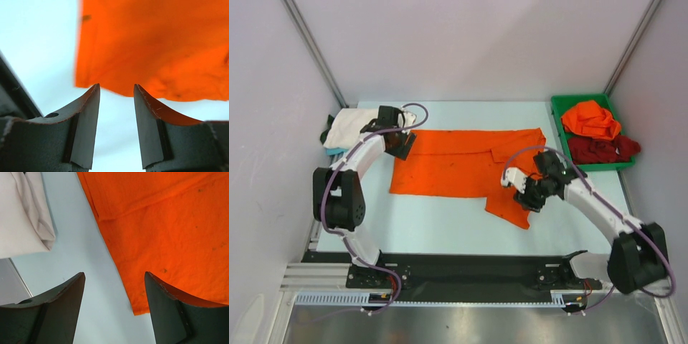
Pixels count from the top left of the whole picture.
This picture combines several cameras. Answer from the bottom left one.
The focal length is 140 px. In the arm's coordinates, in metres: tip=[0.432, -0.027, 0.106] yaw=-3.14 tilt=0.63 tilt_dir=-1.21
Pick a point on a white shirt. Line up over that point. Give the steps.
White shirt: at (25, 211)
Spot straight below the gripper: (127, 252)
Offset right in the image ≈ -0.143 m
Offset up in the image ≈ 0.064 m
Image right, in the arm's axes = (cos(yaw), sin(yaw)) = (cos(-3.14), sin(-3.14)) = (-1.000, -0.002)
Image up, in the arm's axes = (-sin(yaw), cos(yaw)) = (0.002, -1.000)
Move = offset right × image right + offset up × image up = -0.143 × (-1.000, -0.002) + 0.064 × (0.002, -1.000) = (0.143, -0.064) m
Target = tip + move = (0.432, -0.027) + (0.143, -0.064) = (0.575, -0.091) m
Distance to move = √(0.143² + (-0.064)²) = 0.157 m
Lined up already (within 0.02 m)? 0.157 ≥ 0.02, so no
